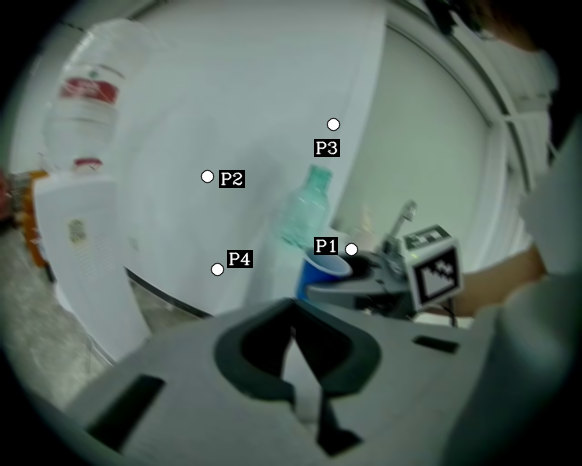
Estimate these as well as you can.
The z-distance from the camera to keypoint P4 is 61 cm.
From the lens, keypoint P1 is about 50 cm away.
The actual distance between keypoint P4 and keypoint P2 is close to 44 cm.
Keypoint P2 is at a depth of 49 cm.
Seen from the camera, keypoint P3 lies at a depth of 43 cm.
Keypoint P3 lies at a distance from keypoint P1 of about 49 cm.
